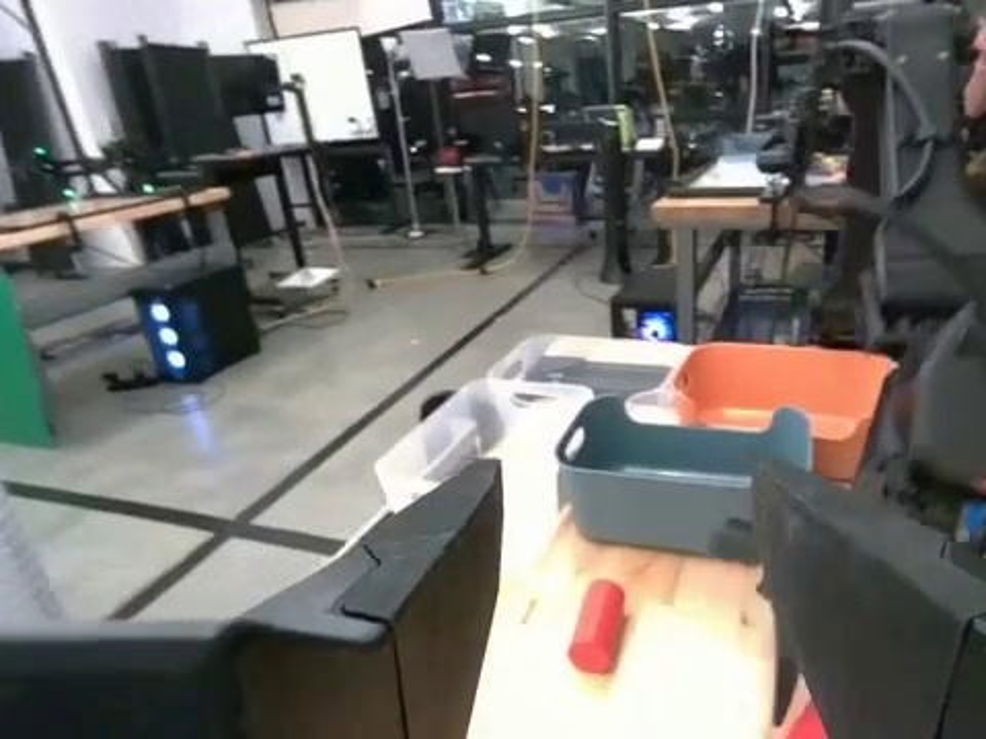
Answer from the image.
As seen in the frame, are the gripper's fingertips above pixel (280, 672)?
Yes

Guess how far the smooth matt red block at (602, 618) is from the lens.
Approx. 45.2cm

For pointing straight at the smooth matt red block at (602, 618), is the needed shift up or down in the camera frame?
Down

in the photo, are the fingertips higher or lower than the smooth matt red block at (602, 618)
Higher

